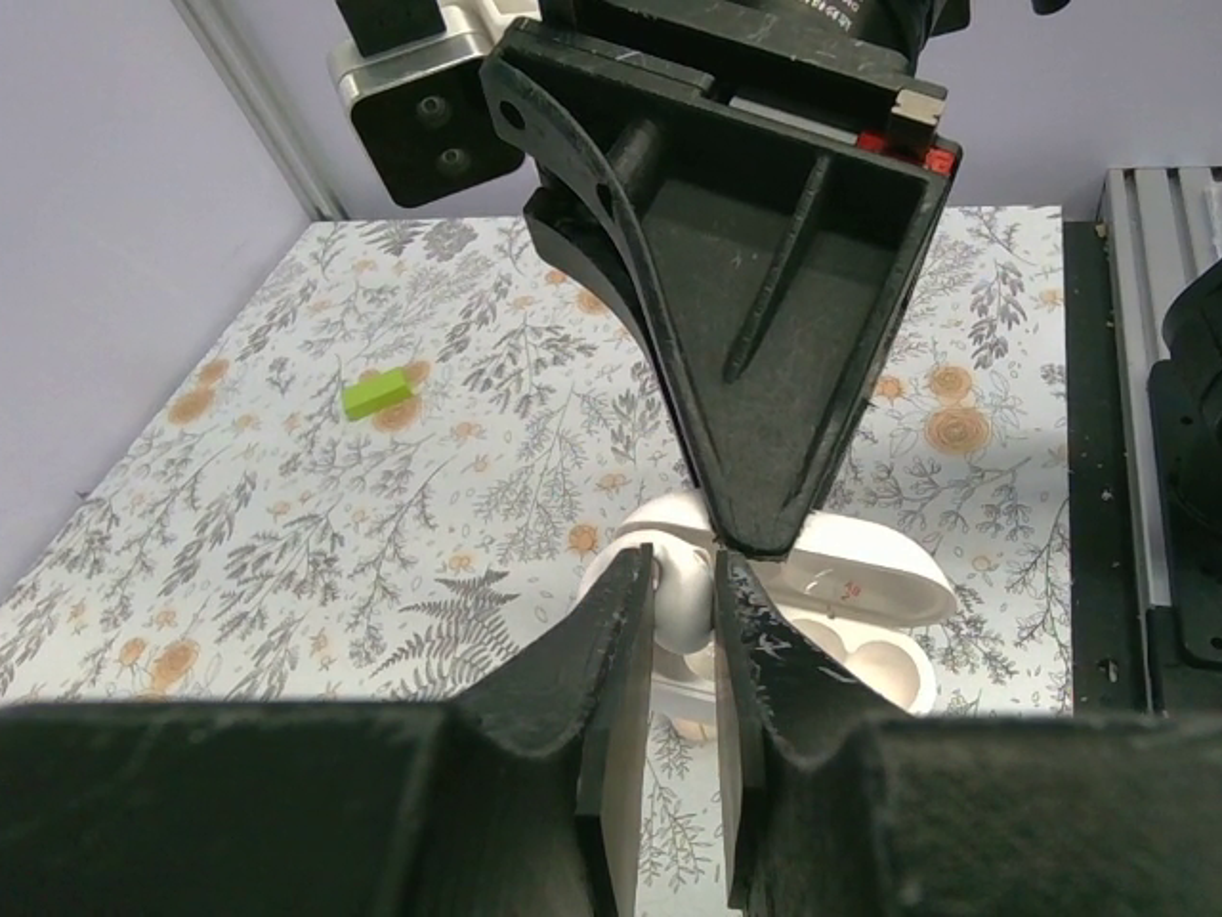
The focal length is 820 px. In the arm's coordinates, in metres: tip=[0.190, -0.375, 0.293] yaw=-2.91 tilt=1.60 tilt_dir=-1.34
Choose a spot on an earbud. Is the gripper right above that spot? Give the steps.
Earbud: pixel (680, 616)
Where the gripper would land: (681, 570)
Error right in the image ≈ 0.001 m
Error up in the image ≈ -0.009 m
Image right, in the arm's axes = (cos(yaw), sin(yaw)) = (cos(-2.91), sin(-2.91)) = (-0.973, -0.230)
Image up, in the arm's axes = (-sin(yaw), cos(yaw)) = (0.230, -0.973)
Move = error right × image right + error up × image up = 0.001 × (-0.973, -0.230) + (-0.009) × (0.230, -0.973) = (-0.003, 0.009) m
Target = tip + move = (0.190, -0.375) + (-0.003, 0.009) = (0.187, -0.366) m
Distance to move = √((-0.003)² + 0.009²) = 0.009 m
Lined up (within 0.02 m)? 0.009 < 0.02, so yes
